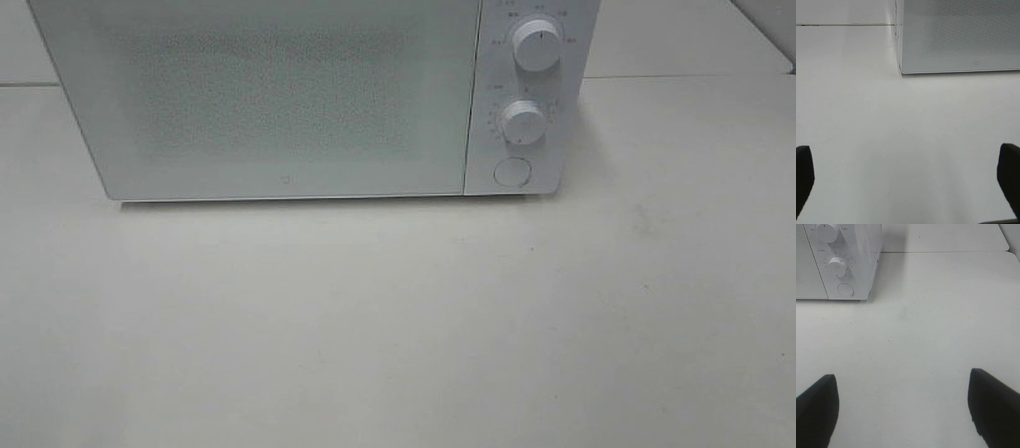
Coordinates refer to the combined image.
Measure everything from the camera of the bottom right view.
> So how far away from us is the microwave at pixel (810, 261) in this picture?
Depth: 0.478 m.
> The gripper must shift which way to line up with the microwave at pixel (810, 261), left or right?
Easy: left.
